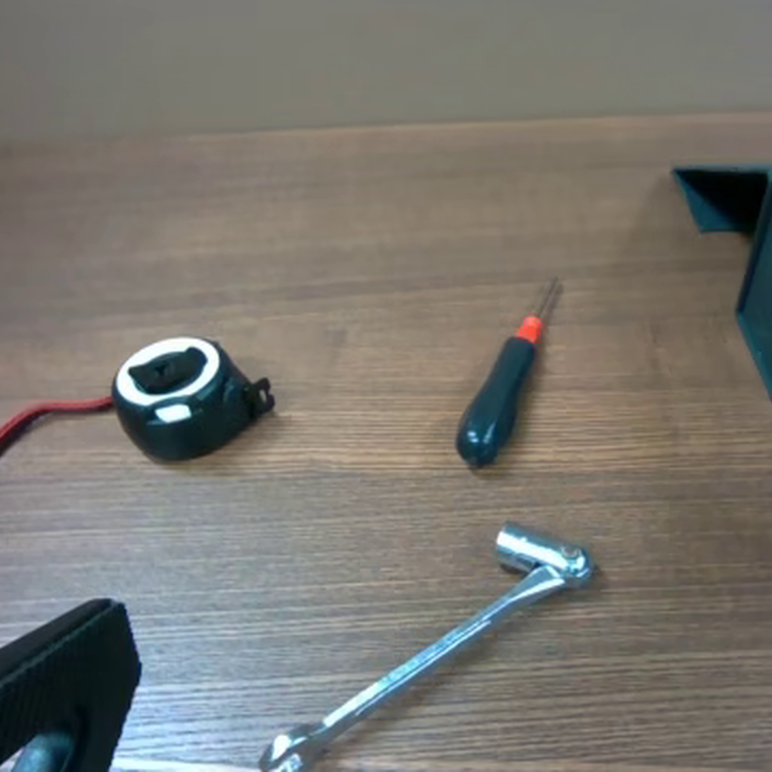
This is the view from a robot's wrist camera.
The metal socket wrench at 556,565 is located 15.9 cm from the end effector's fingertips.
The gap from the gripper tips to the screwdriver at 490,417 is around 20.2 cm.
